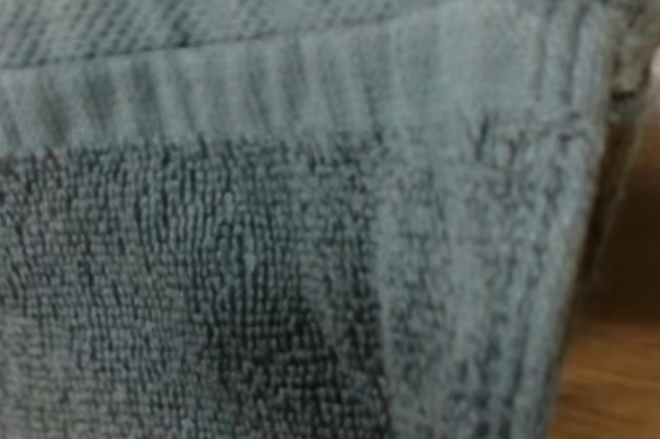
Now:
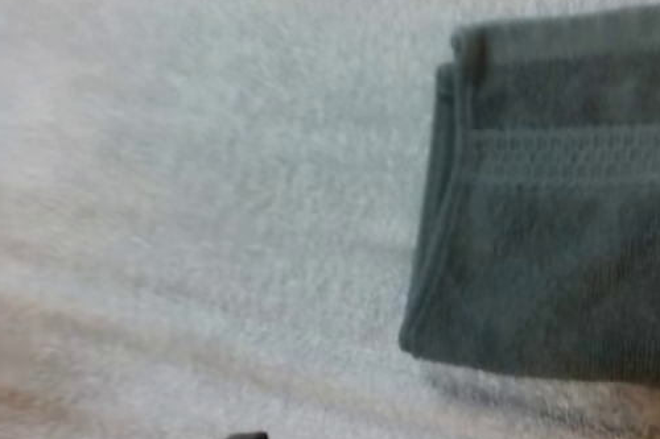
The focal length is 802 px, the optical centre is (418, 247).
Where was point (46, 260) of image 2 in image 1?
out of view
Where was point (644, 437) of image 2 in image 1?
out of view
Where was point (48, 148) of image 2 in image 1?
out of view
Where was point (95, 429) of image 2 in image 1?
out of view
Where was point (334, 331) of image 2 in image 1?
out of view
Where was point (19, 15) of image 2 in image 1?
out of view
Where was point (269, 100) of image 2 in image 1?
out of view
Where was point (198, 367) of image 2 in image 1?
out of view
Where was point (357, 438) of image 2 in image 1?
out of view
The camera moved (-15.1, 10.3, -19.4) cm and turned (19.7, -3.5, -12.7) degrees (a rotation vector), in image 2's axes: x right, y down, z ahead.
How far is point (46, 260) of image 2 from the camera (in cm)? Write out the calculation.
In image 1: out of view, so can't triangulate
Estimated depth: about 36.8 cm
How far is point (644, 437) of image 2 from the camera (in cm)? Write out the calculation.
In image 1: out of view, so can't triangulate
Estimated depth: about 28.6 cm
